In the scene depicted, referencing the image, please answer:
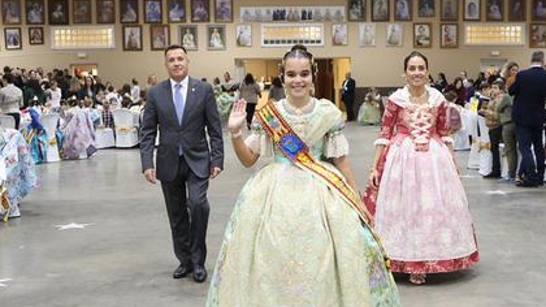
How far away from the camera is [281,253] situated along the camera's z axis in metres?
3.91

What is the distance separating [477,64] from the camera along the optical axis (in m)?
24.8

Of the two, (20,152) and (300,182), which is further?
(20,152)

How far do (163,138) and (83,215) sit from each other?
3481 mm

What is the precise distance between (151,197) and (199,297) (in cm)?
477

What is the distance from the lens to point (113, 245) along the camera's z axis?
7.60 metres

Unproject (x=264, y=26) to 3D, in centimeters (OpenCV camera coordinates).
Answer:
(-21, -332, 2470)

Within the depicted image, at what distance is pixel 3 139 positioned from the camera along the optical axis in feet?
30.3

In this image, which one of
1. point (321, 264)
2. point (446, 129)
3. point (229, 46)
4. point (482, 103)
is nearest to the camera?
point (321, 264)

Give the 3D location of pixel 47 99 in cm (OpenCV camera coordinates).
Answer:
(-411, -97, 1733)

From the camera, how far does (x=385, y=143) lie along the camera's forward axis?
6.27 meters

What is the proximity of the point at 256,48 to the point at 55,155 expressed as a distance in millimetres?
10648

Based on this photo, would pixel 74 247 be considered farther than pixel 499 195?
No

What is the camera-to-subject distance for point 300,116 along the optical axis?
4149mm

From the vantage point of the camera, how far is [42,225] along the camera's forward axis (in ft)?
28.4

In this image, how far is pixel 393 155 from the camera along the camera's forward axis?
6.20 meters

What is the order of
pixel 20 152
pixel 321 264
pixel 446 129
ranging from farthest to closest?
pixel 20 152
pixel 446 129
pixel 321 264

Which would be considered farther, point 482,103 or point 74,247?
point 482,103

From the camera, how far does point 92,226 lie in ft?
28.0

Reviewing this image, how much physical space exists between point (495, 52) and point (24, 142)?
17582 mm

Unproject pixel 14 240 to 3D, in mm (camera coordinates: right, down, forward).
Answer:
(-2184, 739, 7965)

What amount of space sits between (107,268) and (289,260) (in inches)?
122

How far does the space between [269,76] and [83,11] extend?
5182 millimetres
